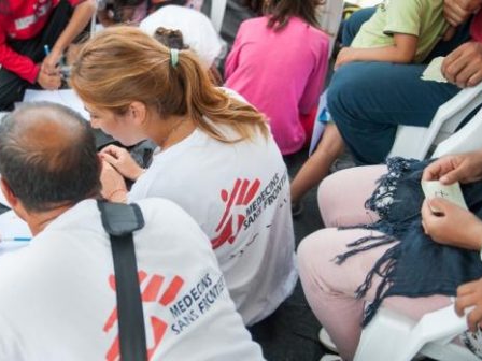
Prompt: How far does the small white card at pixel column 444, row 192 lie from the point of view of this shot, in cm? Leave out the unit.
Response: 178.3

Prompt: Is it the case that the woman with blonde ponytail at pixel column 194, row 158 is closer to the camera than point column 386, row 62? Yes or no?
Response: Yes.

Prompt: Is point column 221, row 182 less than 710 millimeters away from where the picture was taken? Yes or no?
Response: No.

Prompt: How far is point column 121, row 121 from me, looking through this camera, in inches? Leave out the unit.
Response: 69.7

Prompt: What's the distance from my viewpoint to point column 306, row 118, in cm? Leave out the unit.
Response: 261.2

